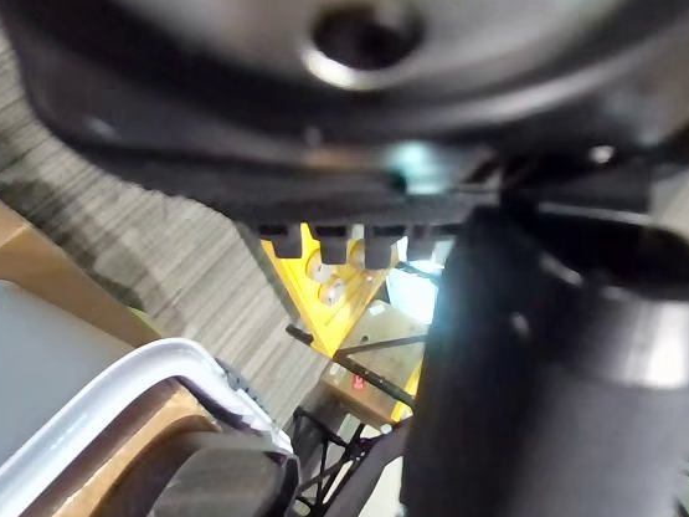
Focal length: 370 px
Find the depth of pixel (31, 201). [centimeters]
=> 66.5 cm
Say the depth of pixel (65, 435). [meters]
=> 0.271 m
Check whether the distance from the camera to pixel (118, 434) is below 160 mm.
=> No
